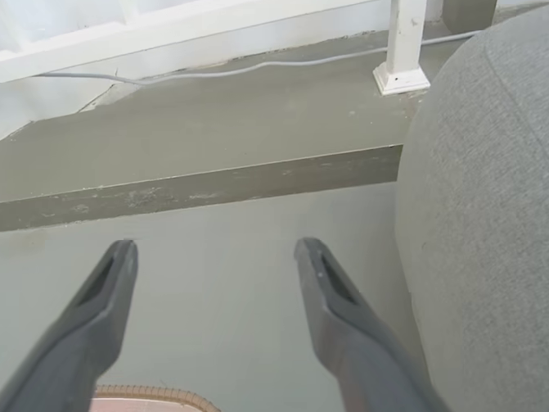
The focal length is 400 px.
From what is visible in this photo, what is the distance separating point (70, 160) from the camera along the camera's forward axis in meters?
0.694

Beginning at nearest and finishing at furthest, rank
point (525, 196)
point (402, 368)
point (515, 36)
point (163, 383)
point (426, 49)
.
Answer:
point (402, 368) → point (525, 196) → point (515, 36) → point (163, 383) → point (426, 49)

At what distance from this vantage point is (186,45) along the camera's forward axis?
0.832 metres

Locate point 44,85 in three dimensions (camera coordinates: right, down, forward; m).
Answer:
(-0.492, -0.263, 0.798)

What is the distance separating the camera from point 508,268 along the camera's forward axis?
0.232 metres

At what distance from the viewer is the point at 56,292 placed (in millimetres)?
589

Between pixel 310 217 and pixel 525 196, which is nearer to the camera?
pixel 525 196

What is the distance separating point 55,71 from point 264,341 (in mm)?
539

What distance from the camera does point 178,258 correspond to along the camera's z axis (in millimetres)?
604

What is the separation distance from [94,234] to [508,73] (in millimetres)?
610

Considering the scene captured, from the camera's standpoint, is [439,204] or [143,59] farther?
[143,59]

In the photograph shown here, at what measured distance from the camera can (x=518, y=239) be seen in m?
0.229

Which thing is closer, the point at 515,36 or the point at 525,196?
the point at 525,196

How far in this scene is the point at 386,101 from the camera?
671 millimetres

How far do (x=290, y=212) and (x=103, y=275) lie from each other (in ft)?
1.809

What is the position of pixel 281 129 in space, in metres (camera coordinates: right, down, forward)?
(0.011, -0.122, 0.661)

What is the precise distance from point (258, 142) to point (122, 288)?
574mm

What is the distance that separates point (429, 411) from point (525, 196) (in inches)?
7.92

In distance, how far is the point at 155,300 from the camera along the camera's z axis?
22.06 inches

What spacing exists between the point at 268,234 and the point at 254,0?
33.4cm

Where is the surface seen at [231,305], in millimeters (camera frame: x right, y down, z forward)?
(-58, 137, 542)

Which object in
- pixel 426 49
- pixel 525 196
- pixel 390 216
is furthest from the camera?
pixel 426 49

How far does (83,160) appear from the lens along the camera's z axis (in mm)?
687
